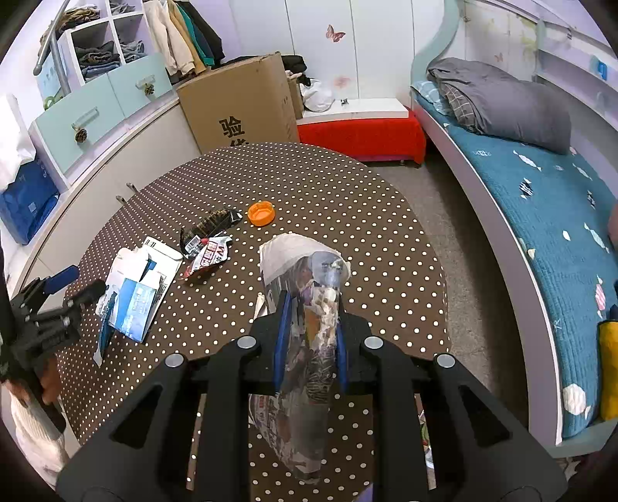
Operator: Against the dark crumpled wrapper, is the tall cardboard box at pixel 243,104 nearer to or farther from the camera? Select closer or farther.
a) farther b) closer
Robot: a) farther
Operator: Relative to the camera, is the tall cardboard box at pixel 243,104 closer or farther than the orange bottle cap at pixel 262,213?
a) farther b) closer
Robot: a) farther
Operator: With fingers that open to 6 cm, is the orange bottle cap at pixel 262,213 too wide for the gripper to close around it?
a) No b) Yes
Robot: a) No
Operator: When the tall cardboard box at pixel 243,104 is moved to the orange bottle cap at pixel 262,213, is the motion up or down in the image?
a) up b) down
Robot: b) down
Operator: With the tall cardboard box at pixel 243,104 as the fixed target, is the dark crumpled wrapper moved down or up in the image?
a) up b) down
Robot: a) up
